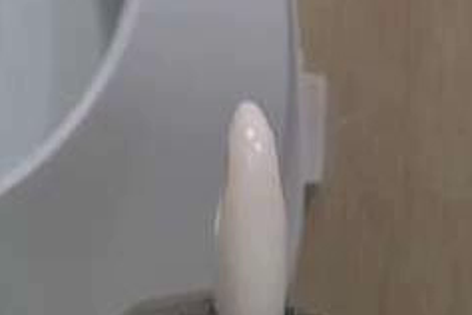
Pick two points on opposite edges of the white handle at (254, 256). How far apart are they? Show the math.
True span ≈ 2.0 cm
Opposite edges: (220, 256), (287, 256)
Span in pixels = 287 - 220 = 67 px
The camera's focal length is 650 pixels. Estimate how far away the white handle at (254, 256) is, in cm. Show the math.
Distance from the camera = focal length * true span / span in pixels = 650 * 2.0 / 67 = 19.4 cm
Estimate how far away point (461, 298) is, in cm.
58.9
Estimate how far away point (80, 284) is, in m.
0.243
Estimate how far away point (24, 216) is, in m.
0.226
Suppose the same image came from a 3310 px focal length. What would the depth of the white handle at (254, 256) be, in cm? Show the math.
Distance from the camera = focal length * true span / span in pixels = 3310 * 2.0 / 67 = 98.8 cm
